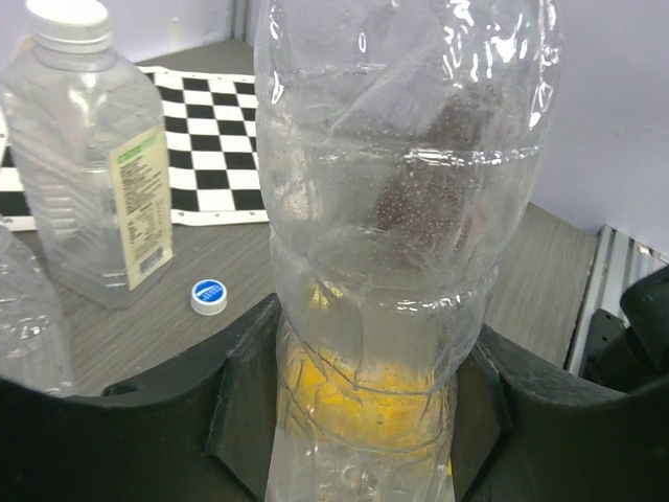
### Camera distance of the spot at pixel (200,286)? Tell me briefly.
Approximately 41 cm.

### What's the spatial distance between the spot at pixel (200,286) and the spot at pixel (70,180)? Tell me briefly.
About 14 cm apart.

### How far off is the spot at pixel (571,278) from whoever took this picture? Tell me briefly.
About 56 cm from the camera.

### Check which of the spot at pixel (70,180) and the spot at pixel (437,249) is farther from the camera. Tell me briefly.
The spot at pixel (70,180) lies farther out.

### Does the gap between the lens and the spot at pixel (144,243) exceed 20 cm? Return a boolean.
True

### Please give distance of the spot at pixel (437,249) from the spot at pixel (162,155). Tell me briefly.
I get 30 cm.

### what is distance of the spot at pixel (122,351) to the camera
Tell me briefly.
Close to 37 cm.

